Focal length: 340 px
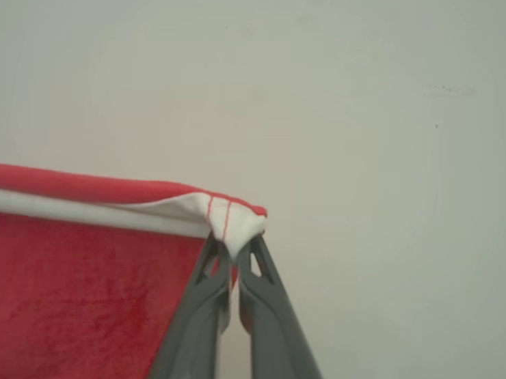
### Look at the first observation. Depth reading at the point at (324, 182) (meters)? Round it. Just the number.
0.34

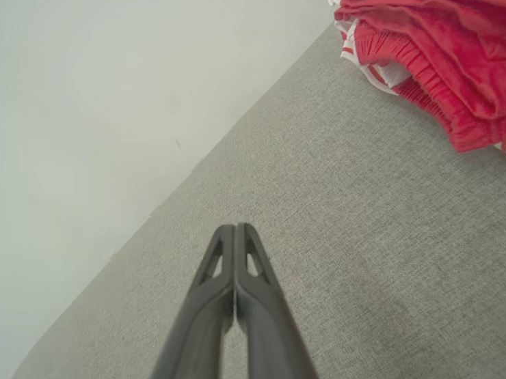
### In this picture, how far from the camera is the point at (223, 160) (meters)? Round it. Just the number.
0.39

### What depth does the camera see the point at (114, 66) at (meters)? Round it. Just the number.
0.55

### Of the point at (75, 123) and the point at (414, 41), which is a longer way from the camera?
point at (75, 123)

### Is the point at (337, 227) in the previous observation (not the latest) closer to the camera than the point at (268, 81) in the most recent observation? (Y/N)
Y

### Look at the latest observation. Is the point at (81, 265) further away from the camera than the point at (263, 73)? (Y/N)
Y

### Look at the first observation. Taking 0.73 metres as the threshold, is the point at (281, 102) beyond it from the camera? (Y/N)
N

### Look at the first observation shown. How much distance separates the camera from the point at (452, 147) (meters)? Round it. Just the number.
0.33

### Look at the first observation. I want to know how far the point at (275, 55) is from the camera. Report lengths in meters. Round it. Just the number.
0.36

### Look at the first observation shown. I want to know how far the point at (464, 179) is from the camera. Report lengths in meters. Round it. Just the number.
0.33

